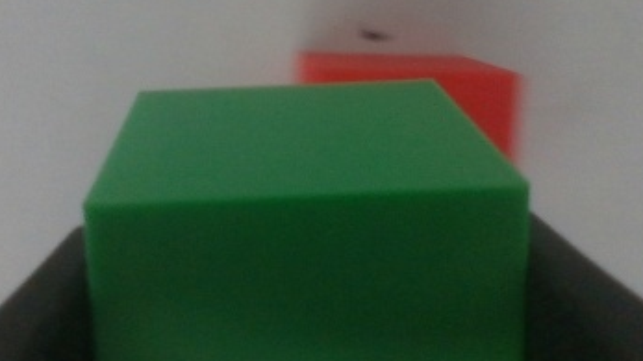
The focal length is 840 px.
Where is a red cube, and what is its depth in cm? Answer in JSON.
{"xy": [480, 86], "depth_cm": 22.4}
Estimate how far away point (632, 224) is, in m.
0.245
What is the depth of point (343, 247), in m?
0.095
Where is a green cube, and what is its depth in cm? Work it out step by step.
Location: (308, 210)
Opposite edges: (88, 242), (527, 242)
Apparent span = 527 - 88 = 439 px
Physical span ≈ 5.2 cm
Depth = focal length × physical span / apparent span = 840 × 5.2 / 439 = 9.9 cm
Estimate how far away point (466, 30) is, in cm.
23.6
